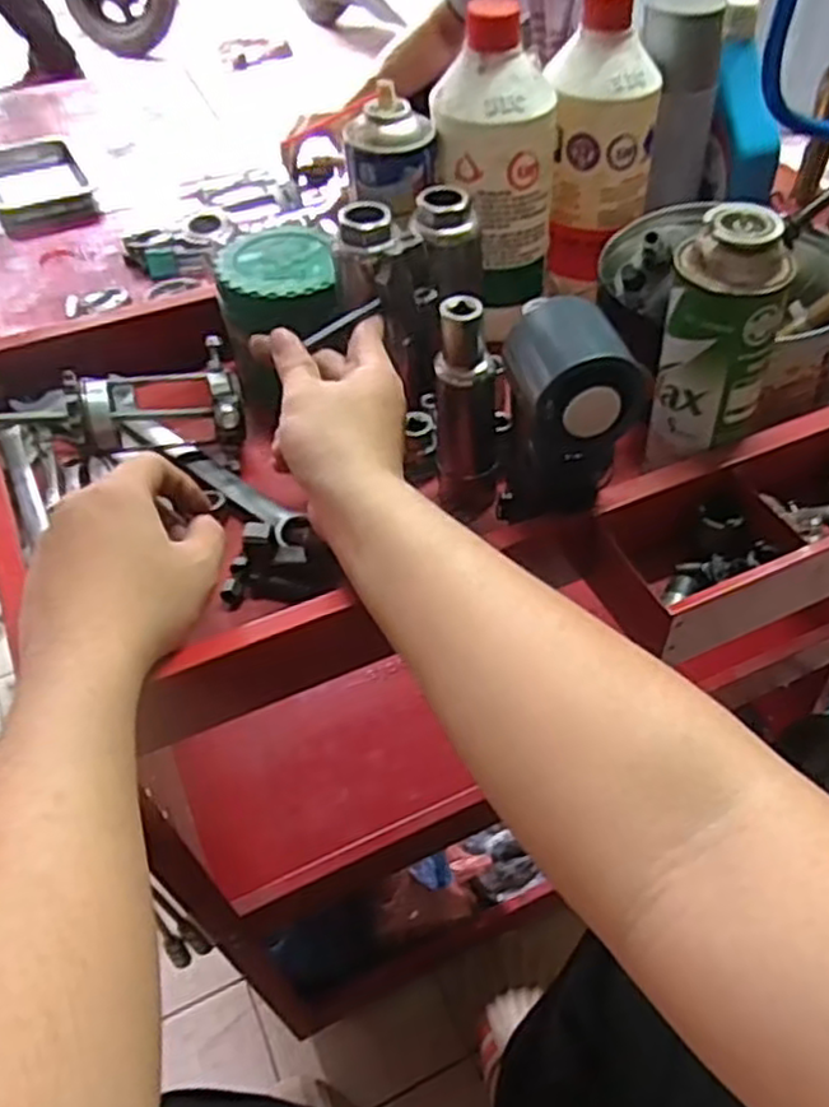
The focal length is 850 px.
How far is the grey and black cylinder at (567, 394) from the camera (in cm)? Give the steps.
Opposite edges: (572, 295), (575, 512)
Physical size ~ 11.6 cm
Size in the image = sqrt((575 - 572)**2 + (512 - 295)**2) = 217 px
Distance from the camera = focal length * physical size / size in the image = 850 * 11.6 / 217 = 45.4 cm
